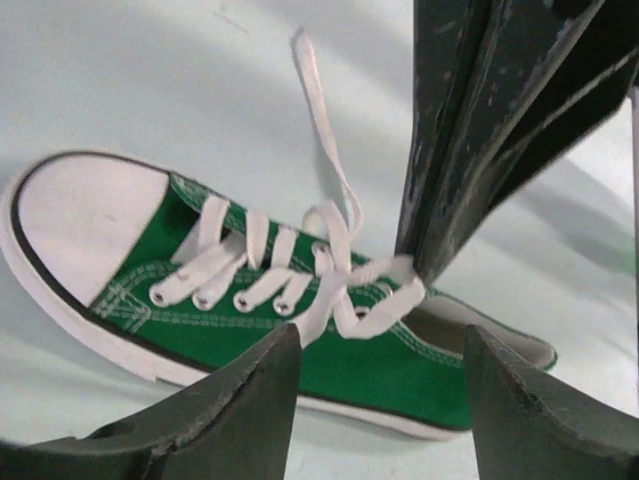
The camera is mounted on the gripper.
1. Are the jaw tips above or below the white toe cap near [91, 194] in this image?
Below.
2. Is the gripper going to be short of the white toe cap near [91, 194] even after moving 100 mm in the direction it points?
No.
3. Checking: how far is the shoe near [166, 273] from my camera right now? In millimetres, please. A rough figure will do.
206
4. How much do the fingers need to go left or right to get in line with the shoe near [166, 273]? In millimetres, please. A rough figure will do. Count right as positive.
-90
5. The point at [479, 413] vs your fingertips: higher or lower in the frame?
Lower.
